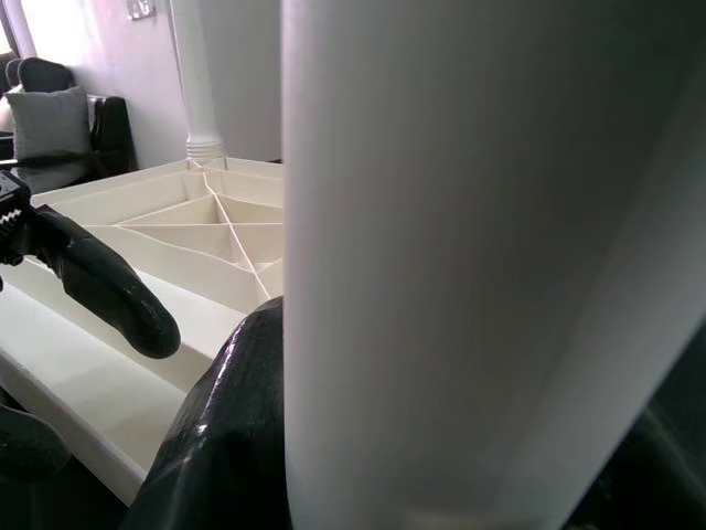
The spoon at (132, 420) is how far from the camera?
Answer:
Not in frame
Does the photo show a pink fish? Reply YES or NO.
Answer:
NO
What's the distance from my viewpoint to the spot at (62, 271)?
Answer:
Roughly 7.6in
Where in the image do you see a leg, and how far from the camera (in inches)?
Answer:
(464, 255), 1.9in
